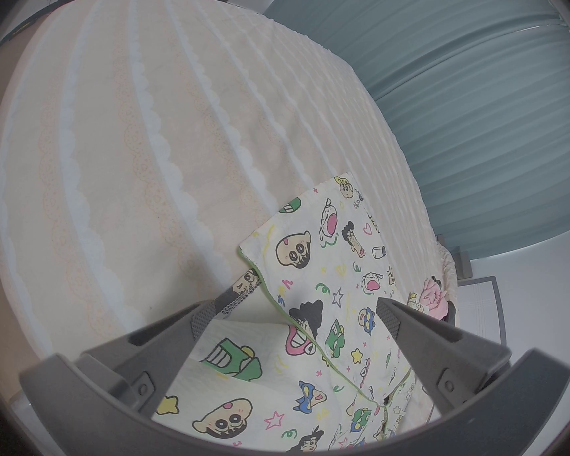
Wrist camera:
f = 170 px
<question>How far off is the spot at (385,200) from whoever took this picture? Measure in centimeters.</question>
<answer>About 41.5 cm from the camera.</answer>
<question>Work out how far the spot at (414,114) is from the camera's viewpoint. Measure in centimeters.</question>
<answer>The spot at (414,114) sits about 92.3 cm away.</answer>
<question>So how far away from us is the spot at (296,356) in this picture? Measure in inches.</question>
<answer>The depth is 5.7 in.</answer>
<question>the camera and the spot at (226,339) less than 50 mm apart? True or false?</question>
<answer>False.</answer>
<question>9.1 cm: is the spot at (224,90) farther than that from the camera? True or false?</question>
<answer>True.</answer>
